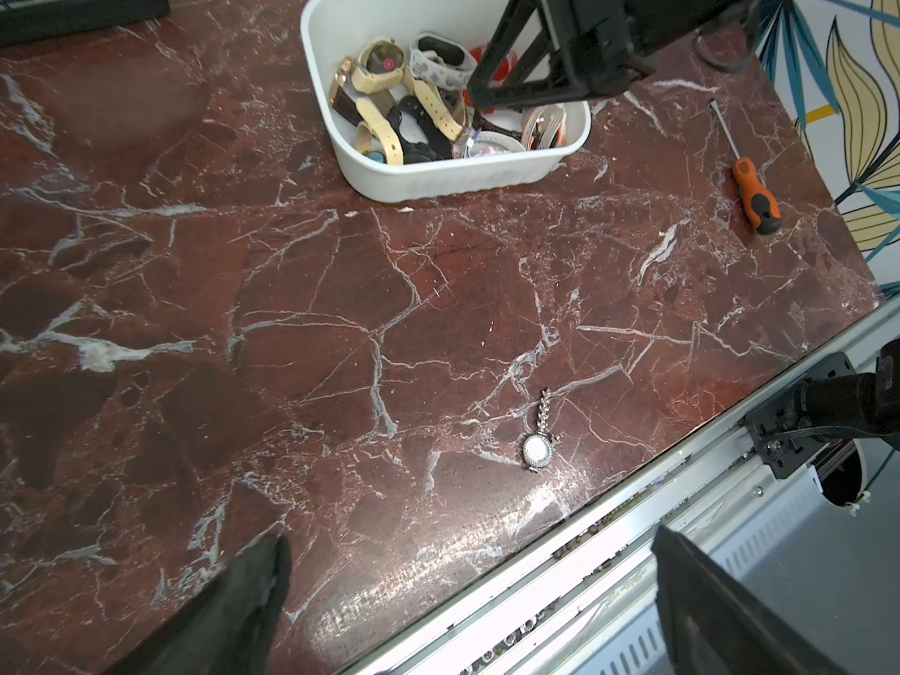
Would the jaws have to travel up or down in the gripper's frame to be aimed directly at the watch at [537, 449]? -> You'd move down.
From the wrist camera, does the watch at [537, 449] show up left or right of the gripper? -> Going by the photo, right.
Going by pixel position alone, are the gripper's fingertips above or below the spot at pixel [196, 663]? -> In the picture, the gripper's fingertips are above the spot at pixel [196, 663].
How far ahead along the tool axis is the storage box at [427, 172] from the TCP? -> Close to 25.9 centimetres.
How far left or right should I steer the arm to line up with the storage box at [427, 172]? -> Estimate: 3.3 centimetres to the left.
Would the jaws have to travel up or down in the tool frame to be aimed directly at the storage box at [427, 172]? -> You'd move up.
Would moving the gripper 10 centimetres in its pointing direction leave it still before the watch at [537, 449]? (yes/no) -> Yes
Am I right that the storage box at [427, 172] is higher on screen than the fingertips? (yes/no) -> Yes.
